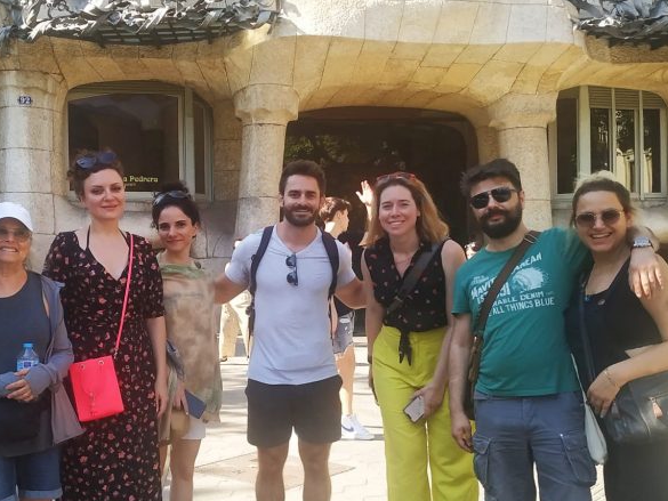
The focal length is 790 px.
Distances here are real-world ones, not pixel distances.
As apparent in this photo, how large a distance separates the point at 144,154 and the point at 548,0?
713 cm

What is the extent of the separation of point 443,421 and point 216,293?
1.23m

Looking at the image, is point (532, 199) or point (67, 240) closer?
point (67, 240)

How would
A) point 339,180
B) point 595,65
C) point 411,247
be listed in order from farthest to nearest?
point 339,180
point 595,65
point 411,247

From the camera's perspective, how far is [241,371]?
10056mm

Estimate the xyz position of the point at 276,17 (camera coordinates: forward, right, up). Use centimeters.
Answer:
(1153, -85, 336)

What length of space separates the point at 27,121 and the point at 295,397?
9914 millimetres

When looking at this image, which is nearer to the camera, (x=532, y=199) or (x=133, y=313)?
(x=133, y=313)

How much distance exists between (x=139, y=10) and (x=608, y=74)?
8299 millimetres

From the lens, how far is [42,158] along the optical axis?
12.2 meters

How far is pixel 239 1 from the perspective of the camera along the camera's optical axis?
37.2 ft

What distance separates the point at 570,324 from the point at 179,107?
12.0 m

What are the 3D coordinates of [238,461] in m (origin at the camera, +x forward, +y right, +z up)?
(5.85, -0.73, -1.60)

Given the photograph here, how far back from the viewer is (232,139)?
1437cm

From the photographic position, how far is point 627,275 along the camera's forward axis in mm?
2949

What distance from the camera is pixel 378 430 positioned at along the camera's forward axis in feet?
22.8

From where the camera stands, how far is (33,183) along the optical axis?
1201cm

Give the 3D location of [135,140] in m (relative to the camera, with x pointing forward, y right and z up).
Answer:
(13.97, -3.58, 1.97)

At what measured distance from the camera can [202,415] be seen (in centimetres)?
366

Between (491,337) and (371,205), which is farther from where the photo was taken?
(371,205)

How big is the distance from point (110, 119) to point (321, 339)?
11.2 m

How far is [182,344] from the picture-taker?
3.61 metres

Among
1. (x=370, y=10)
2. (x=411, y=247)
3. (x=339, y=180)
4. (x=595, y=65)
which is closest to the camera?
(x=411, y=247)
